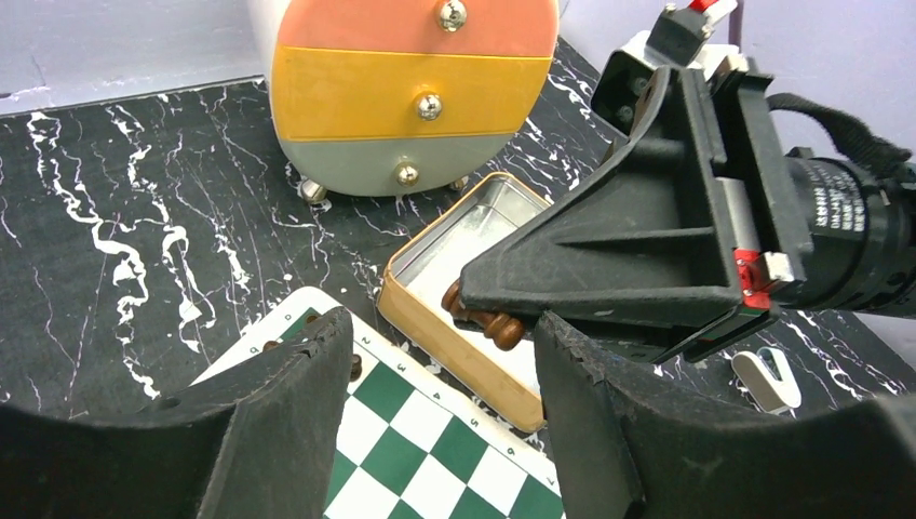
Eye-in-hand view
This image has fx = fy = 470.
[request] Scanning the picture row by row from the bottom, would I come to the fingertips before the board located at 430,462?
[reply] Nope.
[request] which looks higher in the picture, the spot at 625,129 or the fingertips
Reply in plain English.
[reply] In the picture, the spot at 625,129 appears higher than the fingertips.
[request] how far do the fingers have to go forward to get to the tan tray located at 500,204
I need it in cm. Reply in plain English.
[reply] Projected onto the approach axis, the distance from the fingertips to the tan tray located at 500,204 comes to 28.7 centimeters.
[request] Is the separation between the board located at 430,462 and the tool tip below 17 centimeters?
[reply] Nope.
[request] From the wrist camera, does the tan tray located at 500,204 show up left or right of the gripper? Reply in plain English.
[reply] Relative to the end effector, the tan tray located at 500,204 falls on the right.
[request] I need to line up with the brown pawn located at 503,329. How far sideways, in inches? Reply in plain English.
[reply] I need to move sideways to line up with the brown pawn located at 503,329, and the move is 0.8 inches to the right.
